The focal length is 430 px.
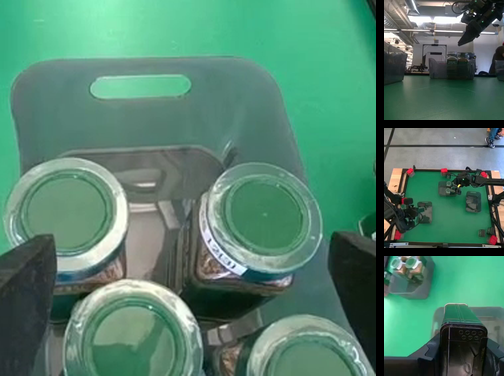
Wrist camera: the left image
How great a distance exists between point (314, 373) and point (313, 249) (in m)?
0.043

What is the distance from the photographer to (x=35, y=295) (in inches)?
3.38

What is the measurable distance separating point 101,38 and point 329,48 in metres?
0.192

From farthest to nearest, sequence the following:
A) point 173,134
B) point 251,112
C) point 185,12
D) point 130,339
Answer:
point 185,12 > point 173,134 > point 251,112 > point 130,339

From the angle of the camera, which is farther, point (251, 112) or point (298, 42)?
point (298, 42)

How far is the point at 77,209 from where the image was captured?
0.152 m

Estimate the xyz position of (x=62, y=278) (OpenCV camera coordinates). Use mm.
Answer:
(-43, 31, 146)

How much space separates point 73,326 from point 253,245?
69mm

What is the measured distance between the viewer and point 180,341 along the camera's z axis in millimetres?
140

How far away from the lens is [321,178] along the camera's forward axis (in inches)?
12.49

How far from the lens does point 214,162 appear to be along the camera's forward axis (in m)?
0.302

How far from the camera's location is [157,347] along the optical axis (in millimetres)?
138

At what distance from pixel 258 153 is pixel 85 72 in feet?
0.355

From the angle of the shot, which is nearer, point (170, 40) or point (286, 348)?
point (286, 348)

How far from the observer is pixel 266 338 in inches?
5.77

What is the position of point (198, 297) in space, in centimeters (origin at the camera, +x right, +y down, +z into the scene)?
(0.4, 5.0, 19.8)

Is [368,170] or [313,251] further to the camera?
[368,170]

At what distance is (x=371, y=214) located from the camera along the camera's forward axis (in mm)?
292

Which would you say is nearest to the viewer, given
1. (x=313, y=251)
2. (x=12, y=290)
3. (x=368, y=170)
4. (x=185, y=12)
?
(x=12, y=290)

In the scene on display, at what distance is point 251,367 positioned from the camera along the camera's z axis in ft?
0.464

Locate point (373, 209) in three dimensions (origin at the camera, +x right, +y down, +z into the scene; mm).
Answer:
(129, 15, 315)

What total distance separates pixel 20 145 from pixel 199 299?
117 millimetres
